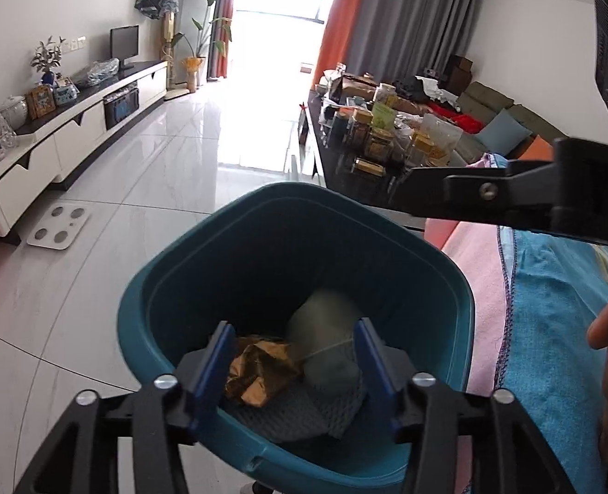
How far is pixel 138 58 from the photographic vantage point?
1.864 meters

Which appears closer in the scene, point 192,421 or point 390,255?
point 192,421

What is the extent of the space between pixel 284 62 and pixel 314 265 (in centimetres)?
362.4

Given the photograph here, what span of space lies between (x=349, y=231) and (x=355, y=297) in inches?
2.47

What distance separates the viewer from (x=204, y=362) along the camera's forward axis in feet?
0.270

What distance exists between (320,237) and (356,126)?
33.09 inches

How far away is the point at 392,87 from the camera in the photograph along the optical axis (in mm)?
1505

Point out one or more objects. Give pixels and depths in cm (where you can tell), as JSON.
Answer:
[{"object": "crumpled gold-brown wrapper", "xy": [261, 371]}, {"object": "grey foam net", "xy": [328, 411]}, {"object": "teal trash bin", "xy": [143, 297], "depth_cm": 11.7}]

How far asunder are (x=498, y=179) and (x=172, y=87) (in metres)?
3.115

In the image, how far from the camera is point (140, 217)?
3.536ft

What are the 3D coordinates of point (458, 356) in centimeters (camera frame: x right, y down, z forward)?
(9.7, 6.8, 14.9)

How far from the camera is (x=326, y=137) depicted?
1.048m

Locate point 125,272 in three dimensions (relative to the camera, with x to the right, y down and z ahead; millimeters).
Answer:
(-631, 89, 862)

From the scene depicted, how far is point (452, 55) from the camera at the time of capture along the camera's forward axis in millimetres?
2598

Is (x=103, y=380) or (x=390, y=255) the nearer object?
(x=390, y=255)

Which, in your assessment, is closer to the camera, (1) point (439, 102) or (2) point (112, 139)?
(2) point (112, 139)

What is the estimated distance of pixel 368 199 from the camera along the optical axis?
0.738 metres

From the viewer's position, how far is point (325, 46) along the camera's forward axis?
2.722 metres
